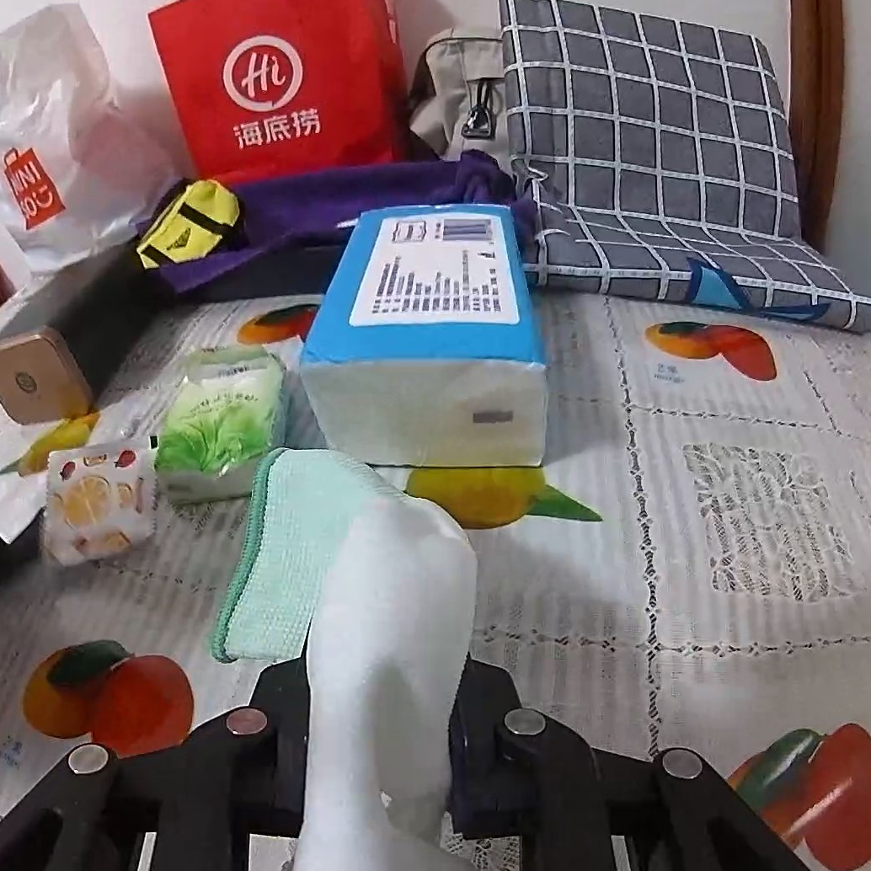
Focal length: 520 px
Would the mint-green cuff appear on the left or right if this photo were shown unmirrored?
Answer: left
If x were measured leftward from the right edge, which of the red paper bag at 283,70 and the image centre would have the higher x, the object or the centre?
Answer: the object
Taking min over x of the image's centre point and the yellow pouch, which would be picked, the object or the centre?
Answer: the object
